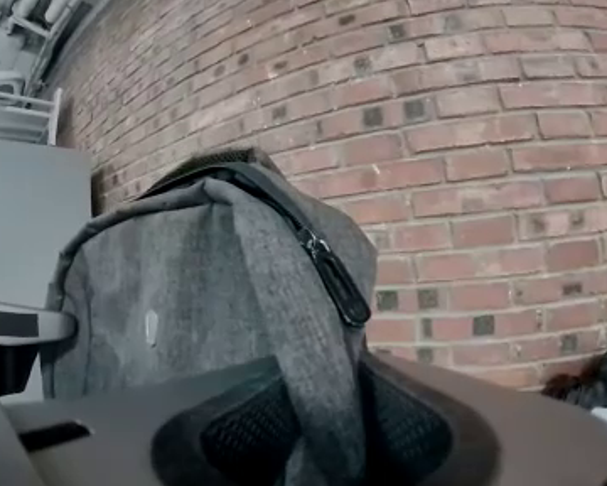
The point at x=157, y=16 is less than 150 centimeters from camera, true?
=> Yes
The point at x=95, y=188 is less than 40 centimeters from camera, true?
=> No
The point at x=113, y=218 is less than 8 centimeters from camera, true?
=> No
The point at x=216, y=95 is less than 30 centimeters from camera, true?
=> No
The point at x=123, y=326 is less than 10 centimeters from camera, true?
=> No
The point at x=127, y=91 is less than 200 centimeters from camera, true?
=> Yes
